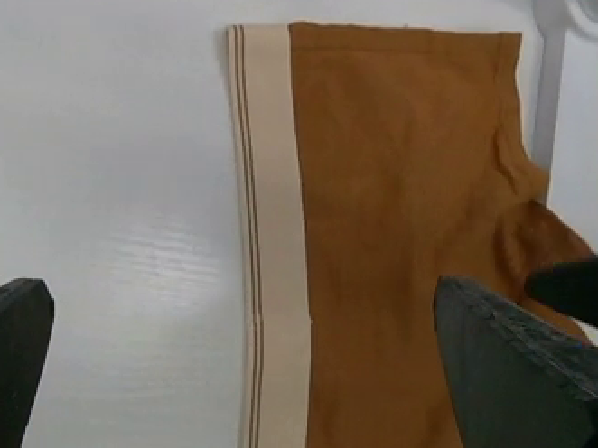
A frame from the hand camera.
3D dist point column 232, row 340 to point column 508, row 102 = 24.7 cm
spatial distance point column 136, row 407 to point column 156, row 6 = 20.3 cm
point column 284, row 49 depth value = 39.6 cm
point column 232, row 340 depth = 36.3 cm
